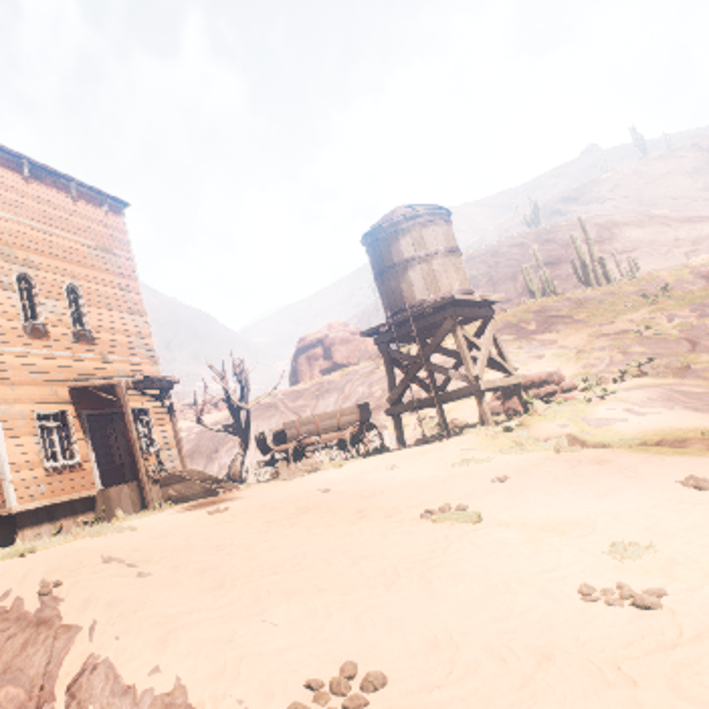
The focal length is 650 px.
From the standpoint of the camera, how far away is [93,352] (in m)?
18.9

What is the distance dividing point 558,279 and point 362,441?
48.0 metres

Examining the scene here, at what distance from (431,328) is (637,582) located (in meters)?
13.5

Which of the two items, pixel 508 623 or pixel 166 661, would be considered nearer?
pixel 166 661

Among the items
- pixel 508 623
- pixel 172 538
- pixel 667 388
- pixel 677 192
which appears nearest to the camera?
pixel 508 623

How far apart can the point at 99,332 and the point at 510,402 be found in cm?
1325

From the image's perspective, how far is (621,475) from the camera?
1201 cm

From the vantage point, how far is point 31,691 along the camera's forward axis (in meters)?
6.04

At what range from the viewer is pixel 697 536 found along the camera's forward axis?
8377mm

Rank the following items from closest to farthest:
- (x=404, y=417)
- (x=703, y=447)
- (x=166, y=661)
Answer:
(x=166, y=661) < (x=703, y=447) < (x=404, y=417)

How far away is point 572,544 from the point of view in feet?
28.0

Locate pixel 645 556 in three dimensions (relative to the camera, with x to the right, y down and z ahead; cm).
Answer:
(318, 229, 783)

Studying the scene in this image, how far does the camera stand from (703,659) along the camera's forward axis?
547 cm

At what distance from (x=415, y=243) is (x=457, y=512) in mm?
9617

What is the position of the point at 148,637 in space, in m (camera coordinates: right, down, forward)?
(-2.15, 2.94, 6.36)

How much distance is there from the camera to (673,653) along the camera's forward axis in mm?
5568

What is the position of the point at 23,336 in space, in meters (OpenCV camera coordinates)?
(-8.90, -0.48, 16.13)

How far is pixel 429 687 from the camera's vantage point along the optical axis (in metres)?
5.38

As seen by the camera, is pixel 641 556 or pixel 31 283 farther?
pixel 31 283

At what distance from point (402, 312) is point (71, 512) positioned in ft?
34.4

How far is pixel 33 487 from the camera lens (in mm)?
14924

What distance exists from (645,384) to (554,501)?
11.3 meters

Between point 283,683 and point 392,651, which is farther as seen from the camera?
point 392,651
